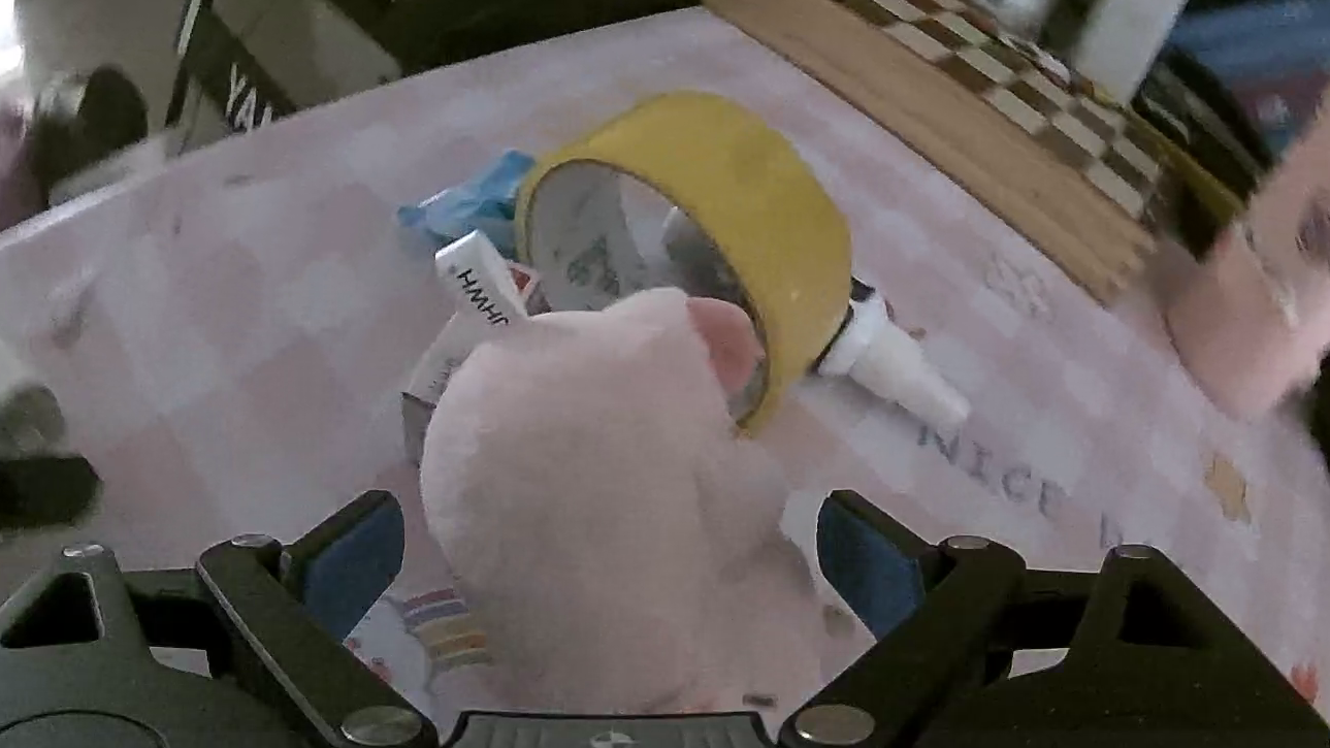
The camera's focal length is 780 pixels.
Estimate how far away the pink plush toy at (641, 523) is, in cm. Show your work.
Physical size ≈ 6.3 cm
Endpoints: (462, 589), (778, 473)
Size in pixels = sqrt((778 - 462)^2 + (589 - 473)^2) = 337 px
Depth = focal length * physical size / size in pixels = 780 * 6.3 / 337 = 14.6 cm
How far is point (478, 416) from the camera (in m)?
0.140
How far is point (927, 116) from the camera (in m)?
0.345
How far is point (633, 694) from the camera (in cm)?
12.8
